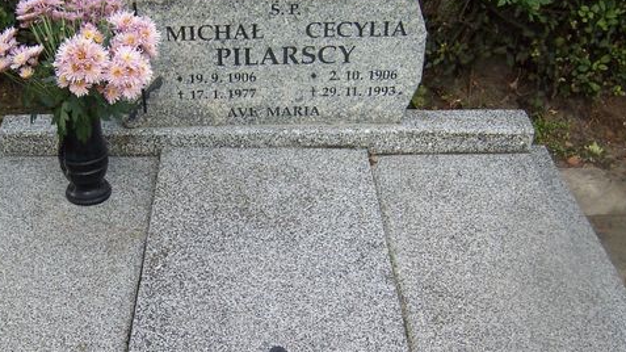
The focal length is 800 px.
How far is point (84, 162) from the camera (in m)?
2.16
